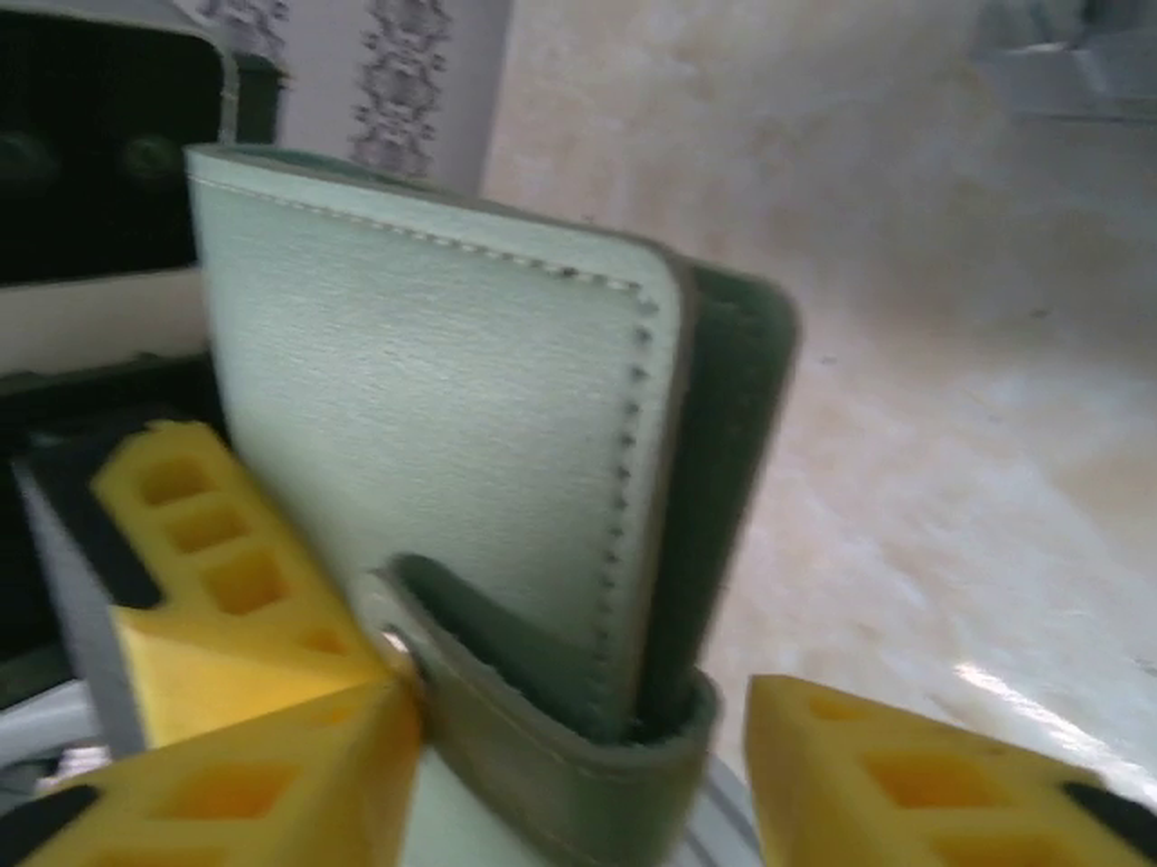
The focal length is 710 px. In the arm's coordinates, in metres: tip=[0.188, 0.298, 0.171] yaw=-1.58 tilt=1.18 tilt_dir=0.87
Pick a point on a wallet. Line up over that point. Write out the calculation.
Wallet: at (432, 452)
Going straight down, the gripper lands at: (583, 709)
Offset right in the image ≈ 0.010 m, after correcting for the viewing angle (in raw pixels, the point is left of the landing spot)
Offset up in the image ≈ 0.031 m
Image right, in the arm's axes = (cos(yaw), sin(yaw)) = (cos(-1.58), sin(-1.58)) = (-0.009, -1.000)
Image up, in the arm's axes = (-sin(yaw), cos(yaw)) = (1.000, -0.009)
Move = offset right * image right + offset up * image up = 0.010 * (-0.009, -1.000) + 0.031 * (1.000, -0.009) = (0.031, -0.010) m
Target = tip + move = (0.188, 0.298) + (0.031, -0.010) = (0.219, 0.288) m
Length of the move = sqrt(0.031^2 + (-0.010)^2) = 0.033 m
Lined up already (within 0.02 m)? 0.033 >= 0.02, so no
